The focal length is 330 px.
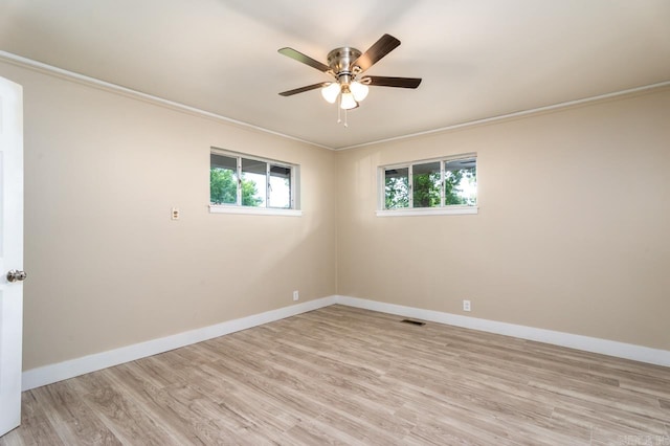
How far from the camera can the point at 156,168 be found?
10.7 feet

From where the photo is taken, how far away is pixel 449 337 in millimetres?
3682

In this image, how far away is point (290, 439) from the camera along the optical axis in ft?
6.32

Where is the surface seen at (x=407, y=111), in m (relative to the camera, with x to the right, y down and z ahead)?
(0.80, -1.22, 3.62)

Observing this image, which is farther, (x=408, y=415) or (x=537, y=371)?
(x=537, y=371)

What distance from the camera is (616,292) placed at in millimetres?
3168

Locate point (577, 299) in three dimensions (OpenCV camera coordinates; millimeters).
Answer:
(2460, 781, 3352)

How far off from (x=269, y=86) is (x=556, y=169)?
3.04 metres

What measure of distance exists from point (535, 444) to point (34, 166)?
3.90m

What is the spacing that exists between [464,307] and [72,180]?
4236mm

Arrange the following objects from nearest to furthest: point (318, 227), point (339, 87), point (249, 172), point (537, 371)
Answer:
point (339, 87) → point (537, 371) → point (249, 172) → point (318, 227)

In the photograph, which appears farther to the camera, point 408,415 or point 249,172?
point 249,172

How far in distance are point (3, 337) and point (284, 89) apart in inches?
105

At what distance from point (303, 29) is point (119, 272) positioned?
257 centimetres

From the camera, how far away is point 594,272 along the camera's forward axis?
3275mm

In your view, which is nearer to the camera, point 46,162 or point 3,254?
point 3,254

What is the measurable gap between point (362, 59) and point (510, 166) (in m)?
2.53

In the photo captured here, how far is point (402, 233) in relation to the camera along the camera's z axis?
463cm

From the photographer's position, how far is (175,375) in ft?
9.00

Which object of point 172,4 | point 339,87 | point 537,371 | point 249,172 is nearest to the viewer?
point 172,4

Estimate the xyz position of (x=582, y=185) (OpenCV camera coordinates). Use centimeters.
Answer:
(251, -38, 334)

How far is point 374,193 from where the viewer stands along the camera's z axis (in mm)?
4938

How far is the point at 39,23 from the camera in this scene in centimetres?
207
